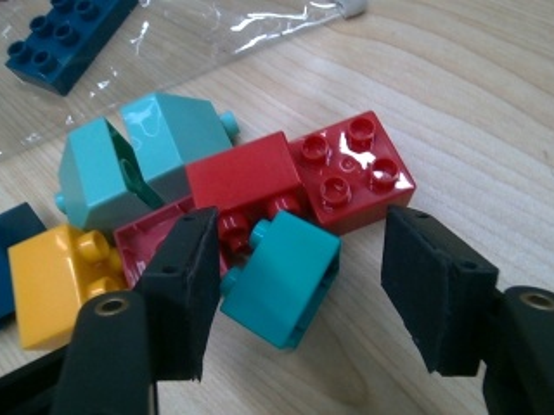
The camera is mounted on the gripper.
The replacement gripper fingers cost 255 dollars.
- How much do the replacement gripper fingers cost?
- They cost 255 dollars.
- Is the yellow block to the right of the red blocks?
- No, it's to their left.
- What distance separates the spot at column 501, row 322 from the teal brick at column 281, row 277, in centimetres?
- around 5.0 cm
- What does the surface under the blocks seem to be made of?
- It seems to be made of light-coloured wood or a wood-look laminate.
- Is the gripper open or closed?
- The gripper is open.
